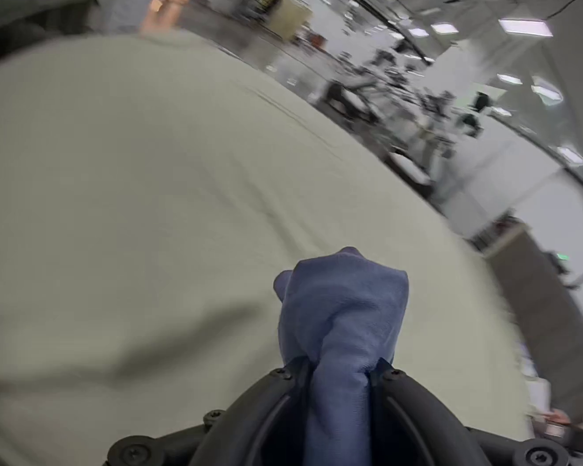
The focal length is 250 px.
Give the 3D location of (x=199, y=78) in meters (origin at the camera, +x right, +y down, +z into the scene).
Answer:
(-0.242, -0.378, 0.529)

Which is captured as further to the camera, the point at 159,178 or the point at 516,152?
the point at 516,152

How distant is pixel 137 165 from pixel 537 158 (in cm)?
372.8

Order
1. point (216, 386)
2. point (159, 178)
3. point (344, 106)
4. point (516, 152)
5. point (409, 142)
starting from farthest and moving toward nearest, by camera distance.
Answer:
point (409, 142), point (344, 106), point (516, 152), point (159, 178), point (216, 386)

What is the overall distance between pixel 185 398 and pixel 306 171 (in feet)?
1.49

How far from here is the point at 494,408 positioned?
1.096 ft

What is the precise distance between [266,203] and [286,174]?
114 millimetres

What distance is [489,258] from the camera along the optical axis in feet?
3.91

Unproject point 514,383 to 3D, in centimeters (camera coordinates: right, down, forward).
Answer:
(67.9, 47.6, 46.2)

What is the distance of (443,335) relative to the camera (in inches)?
15.92

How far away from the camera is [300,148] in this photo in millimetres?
579

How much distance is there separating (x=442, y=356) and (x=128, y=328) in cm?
47.2

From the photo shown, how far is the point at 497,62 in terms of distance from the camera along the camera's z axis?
3.71 meters

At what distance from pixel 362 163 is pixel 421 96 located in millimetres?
2314

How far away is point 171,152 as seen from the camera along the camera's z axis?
12.87 inches

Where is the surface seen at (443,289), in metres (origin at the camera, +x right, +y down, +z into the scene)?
(0.389, 0.144, 0.551)

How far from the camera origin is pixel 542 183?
1827 mm

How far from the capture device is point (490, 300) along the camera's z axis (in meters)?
0.77

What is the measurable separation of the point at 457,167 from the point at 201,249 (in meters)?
4.26

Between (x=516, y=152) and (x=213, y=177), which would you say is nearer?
(x=213, y=177)

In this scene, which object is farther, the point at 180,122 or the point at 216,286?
the point at 180,122

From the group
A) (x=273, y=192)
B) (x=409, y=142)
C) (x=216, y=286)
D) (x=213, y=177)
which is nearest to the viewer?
(x=216, y=286)

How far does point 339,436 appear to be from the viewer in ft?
0.22
